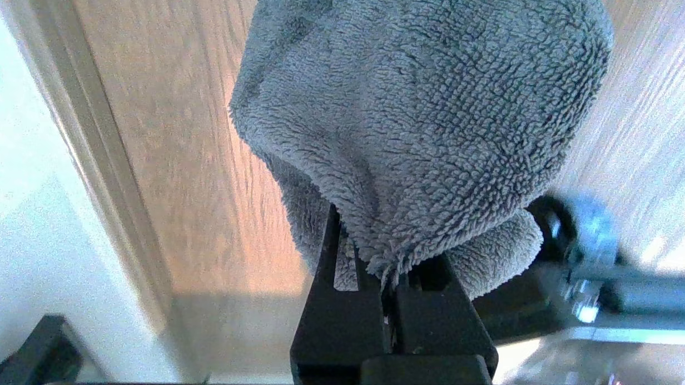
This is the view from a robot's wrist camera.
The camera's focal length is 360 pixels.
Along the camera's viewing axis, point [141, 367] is 23 inches out.
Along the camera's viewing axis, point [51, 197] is 14 inches out.
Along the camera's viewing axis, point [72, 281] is 16 inches out.
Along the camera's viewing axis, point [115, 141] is 17 inches out.
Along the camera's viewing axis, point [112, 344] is 20 inches out.
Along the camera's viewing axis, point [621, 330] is 13 inches out.
